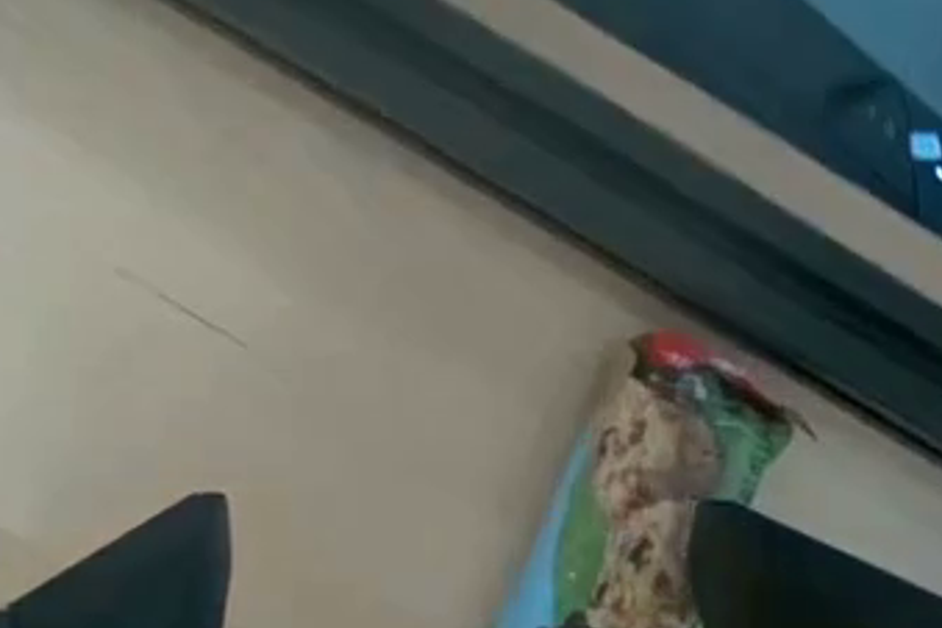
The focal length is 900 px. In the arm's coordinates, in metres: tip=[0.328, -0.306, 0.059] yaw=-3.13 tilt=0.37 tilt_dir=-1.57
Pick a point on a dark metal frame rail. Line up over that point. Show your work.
Dark metal frame rail: at (659, 157)
Where the gripper would land: (429, 502)
Error right in the image: about 0.041 m
Error up in the image: about 0.064 m
Image right, in the arm's axes = (cos(yaw), sin(yaw)) = (cos(-3.13), sin(-3.13)) = (-1.000, -0.012)
Image up, in the arm's axes = (-sin(yaw), cos(yaw)) = (0.012, -1.000)
Move = error right * image right + error up * image up = 0.041 * (-1.000, -0.012) + 0.064 * (0.012, -1.000) = (-0.040, -0.064) m
New position = tip + move = (0.328, -0.306) + (-0.040, -0.064) = (0.288, -0.370) m
Length of the move = sqrt((-0.040)^2 + (-0.064)^2) = 0.075 m
Lined up to begin with (within 0.02 m)? 0.075 >= 0.02, so no
